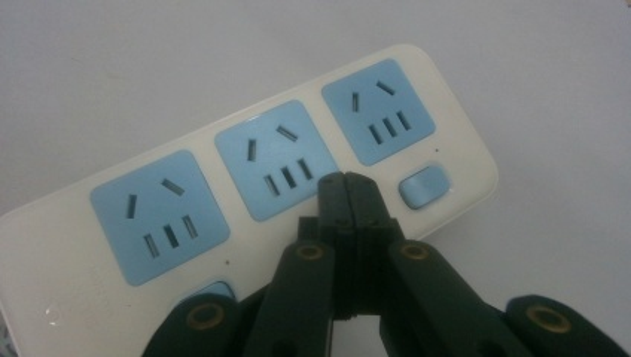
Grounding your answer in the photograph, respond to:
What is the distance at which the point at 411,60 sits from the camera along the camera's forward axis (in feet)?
0.419

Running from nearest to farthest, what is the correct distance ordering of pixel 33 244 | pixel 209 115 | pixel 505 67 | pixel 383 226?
pixel 383 226
pixel 33 244
pixel 209 115
pixel 505 67

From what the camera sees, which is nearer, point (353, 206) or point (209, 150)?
point (353, 206)

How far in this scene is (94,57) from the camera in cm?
14.2

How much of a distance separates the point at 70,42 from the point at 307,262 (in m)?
0.151

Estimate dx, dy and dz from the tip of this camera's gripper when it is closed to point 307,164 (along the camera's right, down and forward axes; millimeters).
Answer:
(-11, -11, 0)

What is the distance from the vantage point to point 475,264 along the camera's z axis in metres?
0.144

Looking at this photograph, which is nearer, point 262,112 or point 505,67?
point 262,112

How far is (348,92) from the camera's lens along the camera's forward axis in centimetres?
12.1

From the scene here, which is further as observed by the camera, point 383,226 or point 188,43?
point 188,43

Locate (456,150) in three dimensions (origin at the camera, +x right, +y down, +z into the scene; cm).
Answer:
(5.3, -1.0, 12.1)

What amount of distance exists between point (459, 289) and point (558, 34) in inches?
7.48

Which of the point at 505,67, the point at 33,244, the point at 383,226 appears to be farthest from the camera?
the point at 505,67

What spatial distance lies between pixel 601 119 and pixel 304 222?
0.179 meters

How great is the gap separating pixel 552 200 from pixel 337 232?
0.447 ft

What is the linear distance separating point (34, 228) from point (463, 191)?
14.1 cm

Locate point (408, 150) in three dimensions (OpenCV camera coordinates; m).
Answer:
(0.034, -0.010, 0.118)

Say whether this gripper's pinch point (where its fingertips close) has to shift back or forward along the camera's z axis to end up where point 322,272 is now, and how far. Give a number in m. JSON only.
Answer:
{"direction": "back", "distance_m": 0.048}

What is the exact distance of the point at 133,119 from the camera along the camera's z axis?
0.454 ft

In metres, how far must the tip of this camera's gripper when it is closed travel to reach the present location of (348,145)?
0.019

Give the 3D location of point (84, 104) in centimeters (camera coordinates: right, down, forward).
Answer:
(-9.9, -3.1, 13.7)

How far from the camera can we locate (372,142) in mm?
117

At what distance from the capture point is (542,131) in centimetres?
16.3

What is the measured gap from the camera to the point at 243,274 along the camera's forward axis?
0.102m

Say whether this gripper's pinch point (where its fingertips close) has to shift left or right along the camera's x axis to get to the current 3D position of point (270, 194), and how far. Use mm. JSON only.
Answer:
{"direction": "left", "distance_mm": 24}

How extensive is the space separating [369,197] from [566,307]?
45mm

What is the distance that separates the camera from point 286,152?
0.112 m
